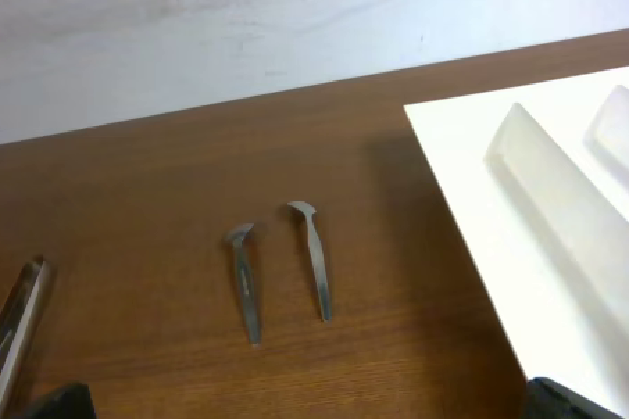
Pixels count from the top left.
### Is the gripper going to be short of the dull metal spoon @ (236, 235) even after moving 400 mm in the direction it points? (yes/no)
No.

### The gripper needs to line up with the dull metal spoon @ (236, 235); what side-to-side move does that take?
Just about 62 mm to the left.

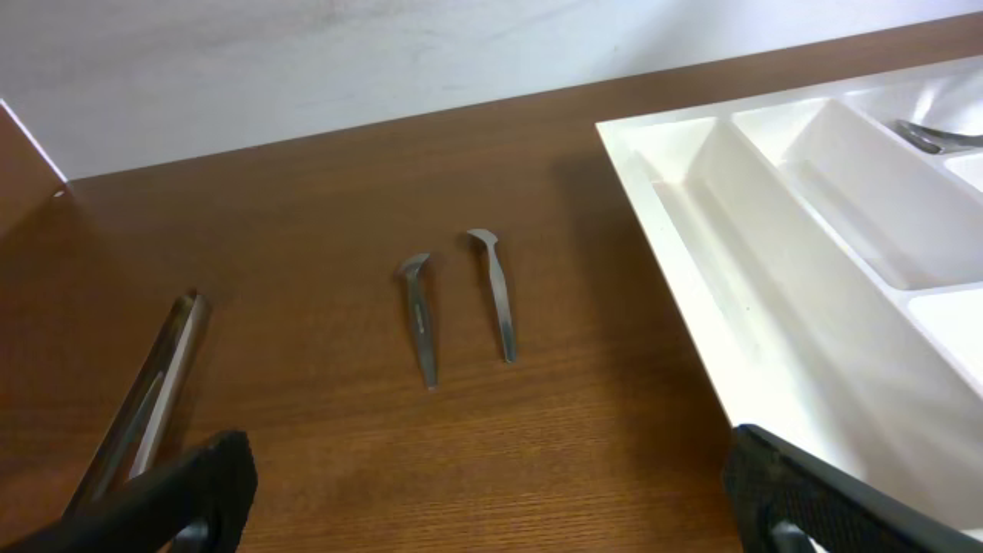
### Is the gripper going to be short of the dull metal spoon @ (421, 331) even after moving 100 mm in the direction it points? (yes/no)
Yes.

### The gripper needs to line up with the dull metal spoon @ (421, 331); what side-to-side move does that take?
Just about 47 mm to the left.

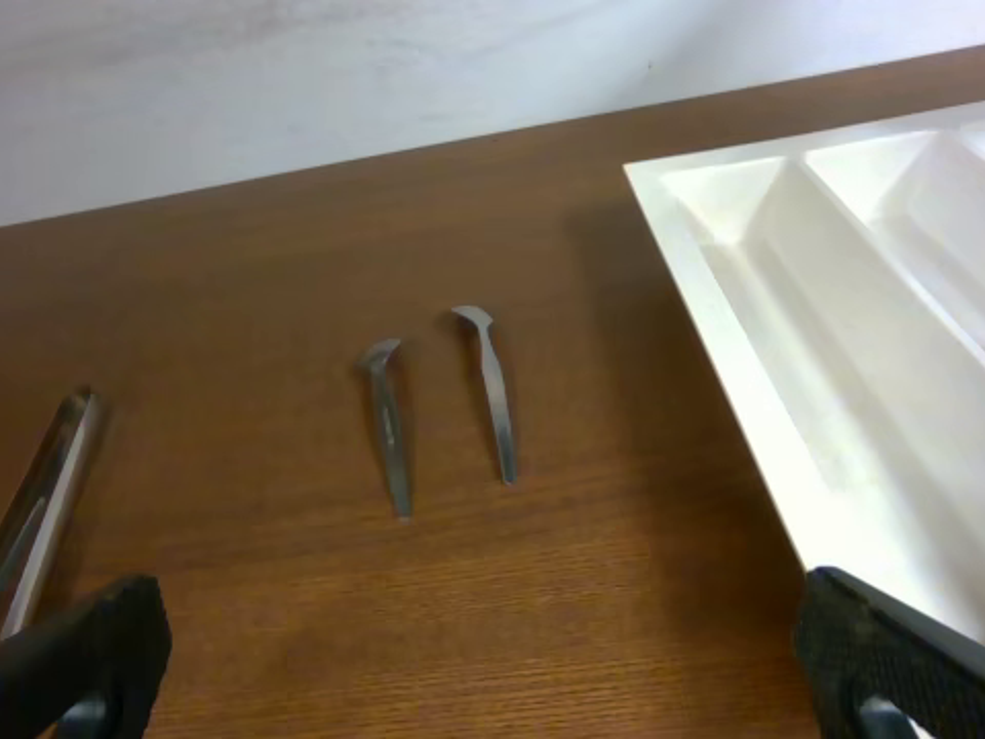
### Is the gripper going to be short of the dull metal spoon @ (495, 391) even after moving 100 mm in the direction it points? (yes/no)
Yes.

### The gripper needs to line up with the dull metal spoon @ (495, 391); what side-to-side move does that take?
Just about 4 mm to the right.

